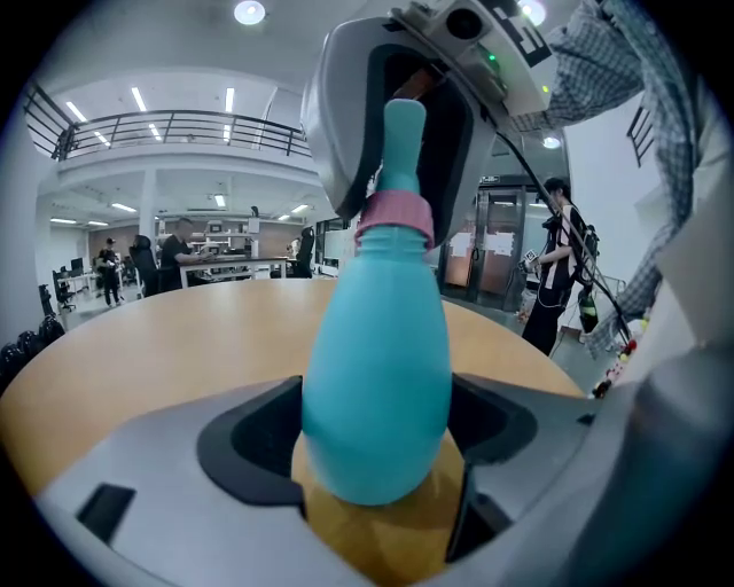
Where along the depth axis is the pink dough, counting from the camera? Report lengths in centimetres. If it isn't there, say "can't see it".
can't see it

is the teal spray bottle closer than 10 cm to the camera
If it isn't there, say "can't see it".
Yes.

